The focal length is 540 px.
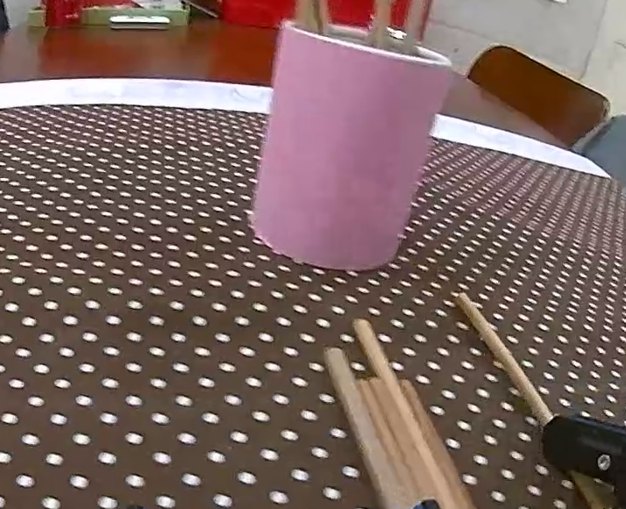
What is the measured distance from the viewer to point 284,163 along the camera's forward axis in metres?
0.25

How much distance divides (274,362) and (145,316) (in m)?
0.06

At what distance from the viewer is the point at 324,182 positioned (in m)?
0.25

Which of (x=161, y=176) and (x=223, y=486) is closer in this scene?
(x=223, y=486)

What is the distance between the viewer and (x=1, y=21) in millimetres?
816

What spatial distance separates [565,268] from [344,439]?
0.23 meters

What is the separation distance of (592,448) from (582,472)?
11 mm

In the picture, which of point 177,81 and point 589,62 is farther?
point 589,62

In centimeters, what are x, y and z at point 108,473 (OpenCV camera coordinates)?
(-6.2, 6.4, 14.4)

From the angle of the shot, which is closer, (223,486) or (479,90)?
(223,486)

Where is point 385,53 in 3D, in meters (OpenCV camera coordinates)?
(0.030, -0.085, 0.214)

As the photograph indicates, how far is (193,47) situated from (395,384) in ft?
2.10

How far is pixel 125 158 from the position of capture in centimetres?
33.8

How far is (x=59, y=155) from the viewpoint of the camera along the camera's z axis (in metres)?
0.33

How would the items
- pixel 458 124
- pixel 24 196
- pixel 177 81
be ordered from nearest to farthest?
pixel 24 196 → pixel 177 81 → pixel 458 124

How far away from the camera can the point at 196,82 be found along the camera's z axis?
510mm

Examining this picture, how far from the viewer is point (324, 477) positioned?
0.527ft

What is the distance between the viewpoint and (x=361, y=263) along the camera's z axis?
27.0cm

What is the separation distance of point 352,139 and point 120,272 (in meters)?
0.12

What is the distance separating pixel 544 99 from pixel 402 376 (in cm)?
94.1

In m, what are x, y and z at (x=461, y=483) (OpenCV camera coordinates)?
(0.051, 0.075, 0.165)

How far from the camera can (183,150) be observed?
1.188 ft

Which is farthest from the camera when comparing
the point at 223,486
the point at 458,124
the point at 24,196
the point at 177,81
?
the point at 458,124
